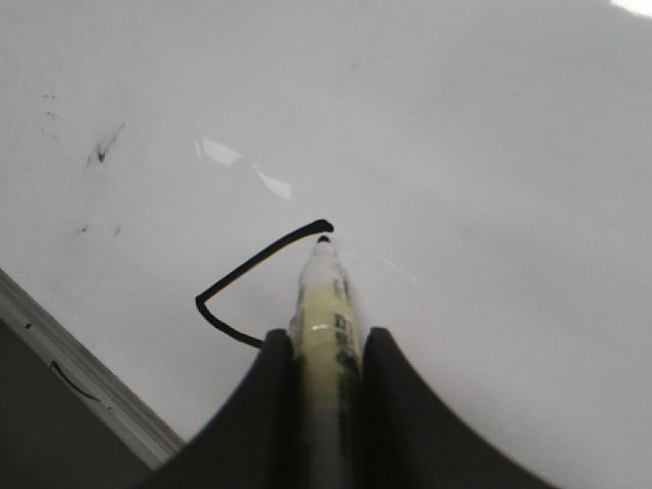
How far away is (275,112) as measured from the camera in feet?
0.613

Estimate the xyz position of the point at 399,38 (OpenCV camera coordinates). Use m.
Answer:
(0.023, -0.065, 0.167)

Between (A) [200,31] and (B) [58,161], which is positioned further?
(B) [58,161]

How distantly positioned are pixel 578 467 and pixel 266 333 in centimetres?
10.6

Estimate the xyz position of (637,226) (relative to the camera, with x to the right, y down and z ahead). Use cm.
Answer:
(8.6, -0.2, 14.0)

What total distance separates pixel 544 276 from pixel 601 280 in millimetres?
15

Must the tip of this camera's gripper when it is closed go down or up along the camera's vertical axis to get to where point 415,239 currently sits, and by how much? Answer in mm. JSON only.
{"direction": "up", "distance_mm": 30}

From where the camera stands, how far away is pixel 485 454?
2.68 inches

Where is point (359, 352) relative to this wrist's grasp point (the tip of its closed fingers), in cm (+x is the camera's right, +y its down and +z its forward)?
(0.6, -0.3, 0.4)

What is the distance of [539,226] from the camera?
15.0 centimetres

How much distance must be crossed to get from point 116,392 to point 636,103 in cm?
22.0

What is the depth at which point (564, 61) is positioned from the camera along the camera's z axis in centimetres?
14.7

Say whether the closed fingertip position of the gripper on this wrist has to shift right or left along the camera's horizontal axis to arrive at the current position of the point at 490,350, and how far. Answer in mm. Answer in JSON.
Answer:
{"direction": "right", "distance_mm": 49}

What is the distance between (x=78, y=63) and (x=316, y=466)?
21.3cm

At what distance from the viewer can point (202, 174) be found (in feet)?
0.658

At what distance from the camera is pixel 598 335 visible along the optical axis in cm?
14.4

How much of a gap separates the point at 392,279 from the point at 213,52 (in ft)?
0.373

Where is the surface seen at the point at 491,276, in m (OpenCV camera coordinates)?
(0.050, 0.013, 0.156)

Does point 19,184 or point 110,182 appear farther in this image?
point 19,184

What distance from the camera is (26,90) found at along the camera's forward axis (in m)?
0.242

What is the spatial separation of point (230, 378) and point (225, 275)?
0.131 feet

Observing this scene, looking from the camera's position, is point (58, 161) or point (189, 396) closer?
point (189, 396)

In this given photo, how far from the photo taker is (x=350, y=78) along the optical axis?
0.572 feet

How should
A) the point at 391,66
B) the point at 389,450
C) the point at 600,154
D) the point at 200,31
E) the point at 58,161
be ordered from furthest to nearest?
the point at 58,161
the point at 200,31
the point at 391,66
the point at 600,154
the point at 389,450

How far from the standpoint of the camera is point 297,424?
98mm

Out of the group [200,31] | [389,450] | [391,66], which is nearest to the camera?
[389,450]

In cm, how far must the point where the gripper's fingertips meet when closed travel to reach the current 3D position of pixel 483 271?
6.5
